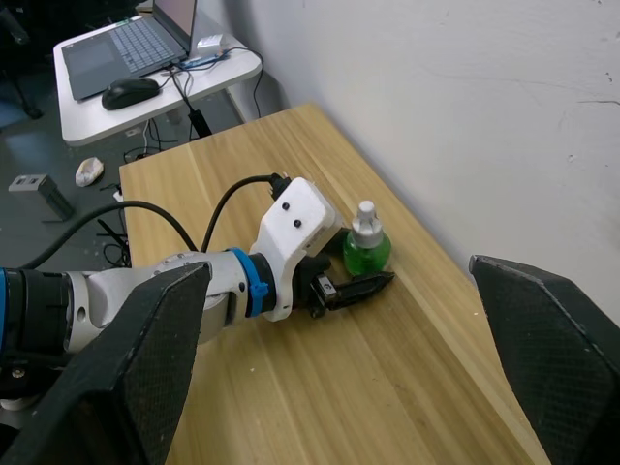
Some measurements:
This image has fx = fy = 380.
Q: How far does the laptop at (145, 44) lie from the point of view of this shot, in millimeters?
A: 889 mm, roughly.
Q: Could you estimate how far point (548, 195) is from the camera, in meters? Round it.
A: I'd estimate 0.24 m.
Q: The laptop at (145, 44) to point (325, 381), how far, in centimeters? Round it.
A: Just about 91 cm.
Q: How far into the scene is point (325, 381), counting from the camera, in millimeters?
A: Maybe 297 mm.
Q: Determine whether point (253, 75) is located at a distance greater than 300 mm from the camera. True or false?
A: true
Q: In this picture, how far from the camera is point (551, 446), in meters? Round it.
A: Its depth is about 0.07 m.
